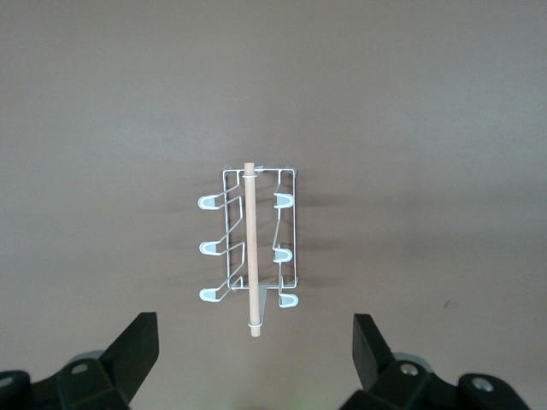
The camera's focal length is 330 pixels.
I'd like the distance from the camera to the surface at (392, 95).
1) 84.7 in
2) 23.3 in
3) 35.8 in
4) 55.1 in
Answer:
2
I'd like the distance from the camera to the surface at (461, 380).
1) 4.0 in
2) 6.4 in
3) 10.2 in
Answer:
1
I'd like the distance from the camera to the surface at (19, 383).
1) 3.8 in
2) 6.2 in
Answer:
1
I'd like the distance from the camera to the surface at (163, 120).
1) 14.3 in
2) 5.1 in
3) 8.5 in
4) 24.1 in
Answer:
4
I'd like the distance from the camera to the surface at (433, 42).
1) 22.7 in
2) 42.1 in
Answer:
1
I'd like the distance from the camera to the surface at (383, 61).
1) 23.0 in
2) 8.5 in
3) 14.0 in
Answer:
1
